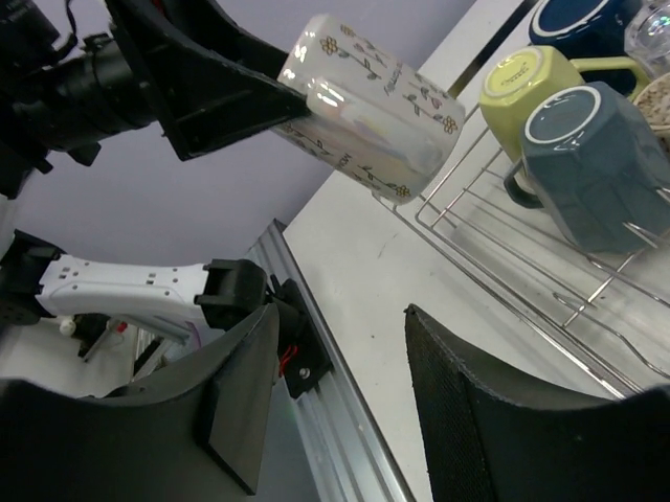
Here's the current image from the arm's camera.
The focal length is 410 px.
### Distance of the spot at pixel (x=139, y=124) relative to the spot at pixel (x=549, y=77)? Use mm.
Roughly 294 mm.

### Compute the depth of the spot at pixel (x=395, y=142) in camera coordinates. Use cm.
Somewhere near 24.9 cm.

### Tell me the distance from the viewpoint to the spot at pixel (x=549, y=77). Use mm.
The spot at pixel (x=549, y=77) sits about 292 mm away.

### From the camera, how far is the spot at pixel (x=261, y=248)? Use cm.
Around 79.7 cm.

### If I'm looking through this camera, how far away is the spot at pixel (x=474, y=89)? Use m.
0.567 m, roughly.

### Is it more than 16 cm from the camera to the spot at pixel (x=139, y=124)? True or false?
true

